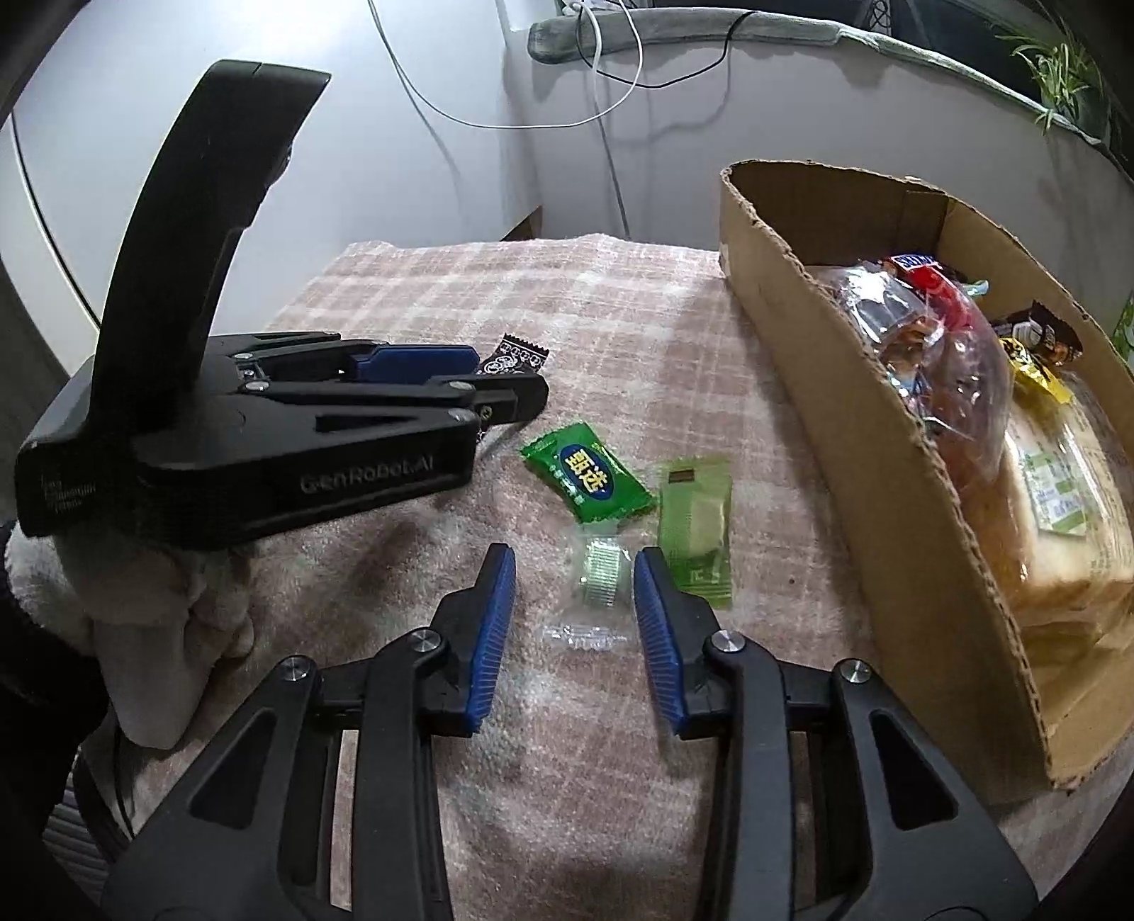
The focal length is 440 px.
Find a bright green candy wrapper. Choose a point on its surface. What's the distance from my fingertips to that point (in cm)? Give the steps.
Where the fingertips would meet: pixel (573, 568), depth: about 12.9 cm
Bright green candy wrapper: pixel (587, 473), depth: about 14.4 cm
Forward = object depth - fingertip depth = 14.4 - 12.9 = 1.5 cm
Right of the fingertips: about 0.5 cm
Down from the fingertips: about -2.8 cm
Total distance = sqrt(forward^2 + right^2 + down^2) = sqrt(1.5^2 + 0.5^2 + (-2.8)^2) = 3.2 cm
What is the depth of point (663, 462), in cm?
14.9
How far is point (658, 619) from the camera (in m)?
0.091
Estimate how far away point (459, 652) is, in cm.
7.5
